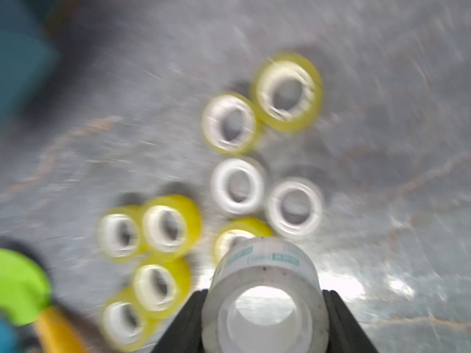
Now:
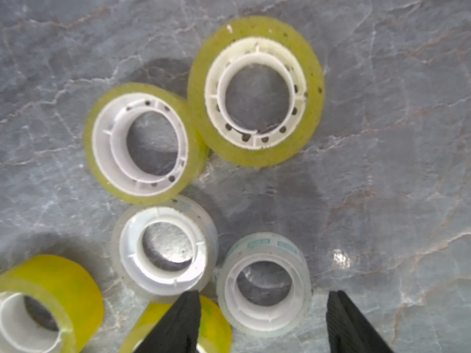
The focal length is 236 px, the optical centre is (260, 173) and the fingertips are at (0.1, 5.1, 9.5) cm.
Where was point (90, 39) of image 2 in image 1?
[202, 75]
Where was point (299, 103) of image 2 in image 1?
[309, 94]
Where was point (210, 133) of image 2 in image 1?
[264, 114]
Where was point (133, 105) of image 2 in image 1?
[224, 104]
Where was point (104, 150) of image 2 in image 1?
[209, 128]
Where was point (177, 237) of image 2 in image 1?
[243, 181]
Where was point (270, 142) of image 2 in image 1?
[293, 116]
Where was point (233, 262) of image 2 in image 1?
[276, 192]
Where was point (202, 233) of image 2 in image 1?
[258, 176]
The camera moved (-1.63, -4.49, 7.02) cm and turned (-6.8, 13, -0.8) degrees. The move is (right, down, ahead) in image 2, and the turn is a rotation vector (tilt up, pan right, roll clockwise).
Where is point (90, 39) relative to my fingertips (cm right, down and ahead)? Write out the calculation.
Same point in image 1: (202, 75)
Lens distortion: small
Without the rotation = (202, 75) rotated by (6.8, -13, 0.8) degrees = (137, 28)
Disparity in x = 137 - 90 = 47 px
Pixels from centre = 137 - 260 = -123 px
Depth = (focal length × move right - pixels from centre × move ahead) / disparity = (236 × (-1.63) - (-123) × 7.02) / 47 = (-384.68 - (-863.46)) / 47 = 478.78 / 47 = 10.2 cm
Right of the camera ≈ -7.4 cm
Down from the camera ≈ -5.4 cm
From the fingertips = (right, down, depth) - fingertips = (-7.4, -5.4, 10.2) - (0.1, 5.1, 9.5) = (-7.5, -10.5, 0.7) cm
Between the fingers? no
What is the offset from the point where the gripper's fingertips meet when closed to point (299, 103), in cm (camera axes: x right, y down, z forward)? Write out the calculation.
Same point in image 1: (309, 94)
Lens distortion: small
Without the rotation = (309, 94) rotated by (6.8, -13, 0.8) degrees = (257, 64)
Disparity in x = 257 - 299 = -42 px
Pixels from centre = 257 - 260 = -3 px
Depth = (focal length × move right - pixels from centre × move ahead) / disparity = (236 × (-1.63) - (-3) × 7.02) / (-42) = (-384.68 - (-21.06)) / (-42) = -363.62 / (-42) = 8.7 cm
Right of the camera ≈ 1.4 cm
Down from the camera ≈ -2.4 cm
From the fingertips = (right, down, depth) - fingertips = (1.4, -2.4, 8.7) - (0.1, 5.1, 9.5) = (1.3, -7.5, -0.8) cm
Between the fingers? no
